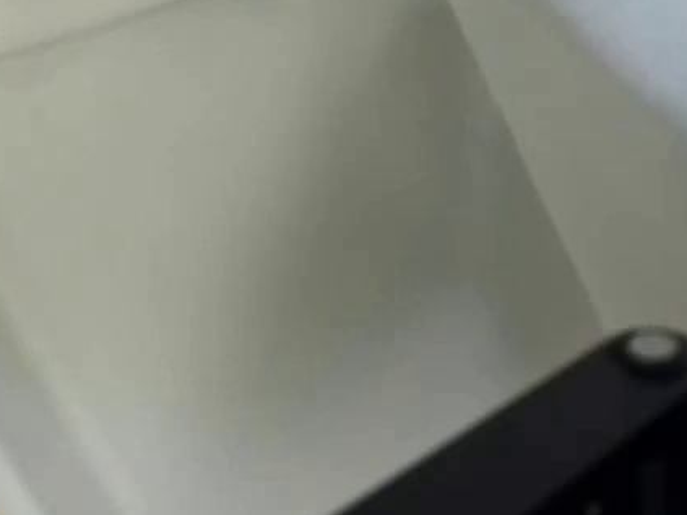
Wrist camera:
Depth of the spot at (293, 314) from the viewer? I need it in centimeters.
31.1 centimetres
Depth reading at the spot at (130, 376)? I need it in centimeters.
32.8 centimetres
The spot at (510, 143) from the spot at (449, 390), distance? I need it in centimeters.
6.6 centimetres
Depth of the spot at (512, 374) from the viewer? I need it in centimeters.
30.1 centimetres
Which one is closer to the lens, the spot at (449, 390) or the spot at (663, 493), in this image?
the spot at (663, 493)
